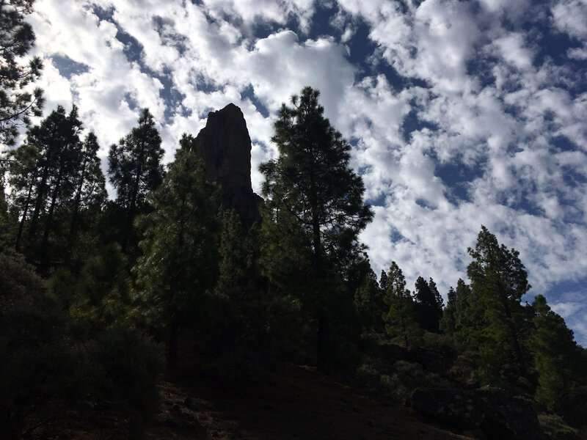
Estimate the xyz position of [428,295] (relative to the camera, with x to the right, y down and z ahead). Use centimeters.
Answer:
(2759, 1547, 7625)

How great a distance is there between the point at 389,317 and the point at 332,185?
26702 mm

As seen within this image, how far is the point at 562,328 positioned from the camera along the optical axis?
2833 centimetres

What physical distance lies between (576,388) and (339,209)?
21.4 metres

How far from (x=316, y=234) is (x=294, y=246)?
1434 millimetres

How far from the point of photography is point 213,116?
76.4 m

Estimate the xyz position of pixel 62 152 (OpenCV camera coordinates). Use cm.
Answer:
(-1831, -538, 2969)

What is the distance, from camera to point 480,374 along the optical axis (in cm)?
2623

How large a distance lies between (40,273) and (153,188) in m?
9.01

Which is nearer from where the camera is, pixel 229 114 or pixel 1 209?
pixel 1 209

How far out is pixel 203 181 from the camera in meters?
17.0

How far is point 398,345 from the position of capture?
129 ft

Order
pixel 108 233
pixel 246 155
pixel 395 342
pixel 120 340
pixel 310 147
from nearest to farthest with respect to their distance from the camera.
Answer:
pixel 120 340 < pixel 310 147 < pixel 108 233 < pixel 395 342 < pixel 246 155

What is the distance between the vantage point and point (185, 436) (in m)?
8.38

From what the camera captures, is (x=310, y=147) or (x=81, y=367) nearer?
(x=81, y=367)

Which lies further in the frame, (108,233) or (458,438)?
(108,233)

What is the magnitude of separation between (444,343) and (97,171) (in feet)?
130

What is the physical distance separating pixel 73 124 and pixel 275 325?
28.3 meters

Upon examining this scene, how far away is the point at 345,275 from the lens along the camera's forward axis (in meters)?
18.3

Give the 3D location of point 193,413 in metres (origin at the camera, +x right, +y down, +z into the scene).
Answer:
(-2.63, 5.09, 9.82)

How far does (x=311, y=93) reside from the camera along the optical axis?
21.8 m

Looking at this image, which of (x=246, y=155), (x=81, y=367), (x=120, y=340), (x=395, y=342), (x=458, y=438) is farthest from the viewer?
(x=246, y=155)

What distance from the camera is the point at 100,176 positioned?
3228 centimetres
